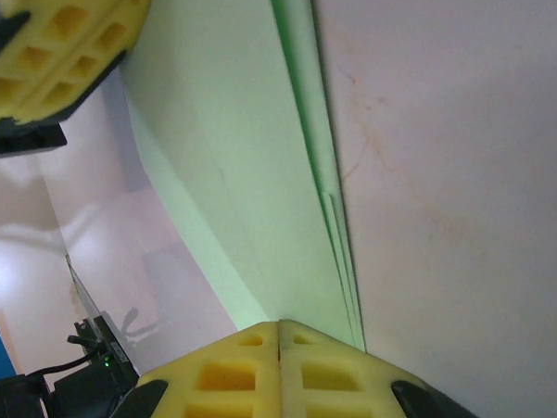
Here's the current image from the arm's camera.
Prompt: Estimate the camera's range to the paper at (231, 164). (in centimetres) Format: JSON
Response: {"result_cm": 9}

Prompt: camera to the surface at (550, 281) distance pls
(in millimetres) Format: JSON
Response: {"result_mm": 43}

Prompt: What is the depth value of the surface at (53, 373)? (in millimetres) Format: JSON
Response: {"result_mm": 380}

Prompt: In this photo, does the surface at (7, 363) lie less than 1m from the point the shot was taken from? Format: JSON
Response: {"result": true}

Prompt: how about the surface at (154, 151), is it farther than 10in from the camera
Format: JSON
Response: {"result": false}

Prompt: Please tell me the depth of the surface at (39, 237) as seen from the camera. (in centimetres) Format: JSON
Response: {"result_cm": 58}

